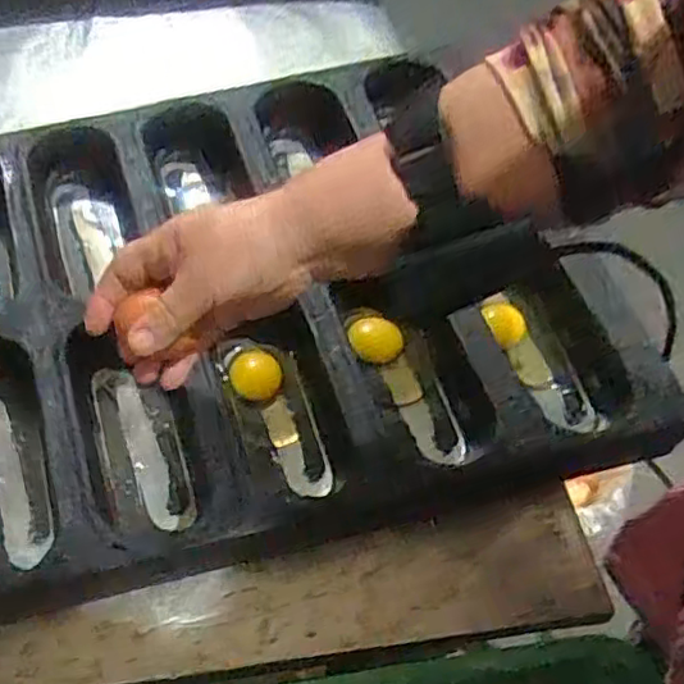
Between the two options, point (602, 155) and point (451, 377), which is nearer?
point (602, 155)

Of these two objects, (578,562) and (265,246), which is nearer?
(265,246)

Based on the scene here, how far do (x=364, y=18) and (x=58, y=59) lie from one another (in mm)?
328

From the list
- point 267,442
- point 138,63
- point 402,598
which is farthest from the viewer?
point 138,63

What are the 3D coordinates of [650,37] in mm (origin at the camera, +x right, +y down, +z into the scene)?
(127, -123, 375)

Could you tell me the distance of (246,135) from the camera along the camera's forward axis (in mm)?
670

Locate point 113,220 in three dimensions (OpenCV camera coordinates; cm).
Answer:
(-19.0, -9.6, 62.0)

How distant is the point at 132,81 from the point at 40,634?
0.62 metres

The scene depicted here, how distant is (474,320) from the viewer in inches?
22.43

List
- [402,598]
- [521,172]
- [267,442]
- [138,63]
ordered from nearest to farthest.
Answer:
[521,172]
[402,598]
[267,442]
[138,63]

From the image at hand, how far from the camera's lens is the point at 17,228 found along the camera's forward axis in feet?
1.86

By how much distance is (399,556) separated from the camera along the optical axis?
0.47 meters

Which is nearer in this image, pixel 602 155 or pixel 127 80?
pixel 602 155

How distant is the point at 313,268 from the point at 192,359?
0.10 meters

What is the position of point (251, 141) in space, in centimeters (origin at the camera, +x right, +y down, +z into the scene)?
(-8.2, -16.3, 67.3)

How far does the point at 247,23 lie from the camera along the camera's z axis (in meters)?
0.84

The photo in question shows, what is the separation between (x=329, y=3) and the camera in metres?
0.86

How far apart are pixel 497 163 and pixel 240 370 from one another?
227mm

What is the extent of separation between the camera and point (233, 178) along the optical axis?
26.73 inches

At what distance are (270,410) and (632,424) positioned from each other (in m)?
0.23

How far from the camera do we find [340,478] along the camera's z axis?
1.629 ft

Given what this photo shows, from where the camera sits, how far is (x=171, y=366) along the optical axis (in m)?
0.45

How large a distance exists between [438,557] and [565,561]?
78 millimetres
